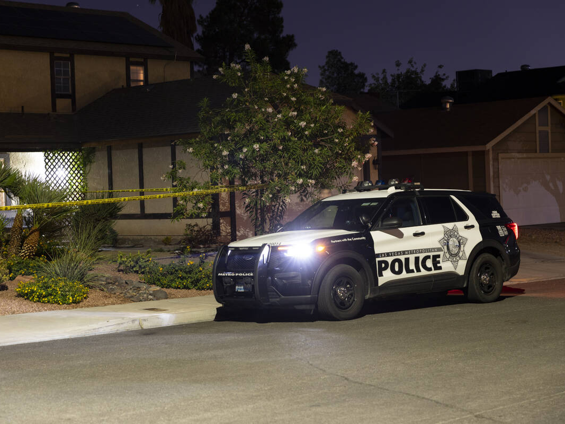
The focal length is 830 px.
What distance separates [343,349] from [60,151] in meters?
19.3

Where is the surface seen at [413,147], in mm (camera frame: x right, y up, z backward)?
(4907, 2414, -31363)

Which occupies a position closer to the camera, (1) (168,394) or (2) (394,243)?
(1) (168,394)

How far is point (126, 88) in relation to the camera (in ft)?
96.0

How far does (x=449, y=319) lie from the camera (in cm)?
1136

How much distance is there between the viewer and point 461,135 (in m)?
30.3

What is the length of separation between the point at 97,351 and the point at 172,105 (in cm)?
1695

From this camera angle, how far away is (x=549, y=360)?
8.41 meters

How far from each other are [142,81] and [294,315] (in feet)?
66.3

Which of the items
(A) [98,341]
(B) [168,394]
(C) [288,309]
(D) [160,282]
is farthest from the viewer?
(D) [160,282]

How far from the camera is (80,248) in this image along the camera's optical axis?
1535 centimetres

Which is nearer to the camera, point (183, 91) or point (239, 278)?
point (239, 278)

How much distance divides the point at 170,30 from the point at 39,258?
30413mm

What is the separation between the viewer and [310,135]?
56.9 feet

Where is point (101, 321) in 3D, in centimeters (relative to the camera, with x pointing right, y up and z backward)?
(-246, -150, -1135)

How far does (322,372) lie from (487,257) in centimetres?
585

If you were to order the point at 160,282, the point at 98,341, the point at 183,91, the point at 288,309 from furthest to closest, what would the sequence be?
the point at 183,91
the point at 160,282
the point at 288,309
the point at 98,341

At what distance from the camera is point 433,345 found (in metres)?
9.34

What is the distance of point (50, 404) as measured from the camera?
23.1 ft

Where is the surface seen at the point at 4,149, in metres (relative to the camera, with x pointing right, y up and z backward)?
(-8.50, 1.90, -25.39)

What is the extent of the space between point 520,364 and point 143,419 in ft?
12.7

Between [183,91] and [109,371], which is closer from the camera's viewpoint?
[109,371]

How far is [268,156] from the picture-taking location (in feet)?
55.4
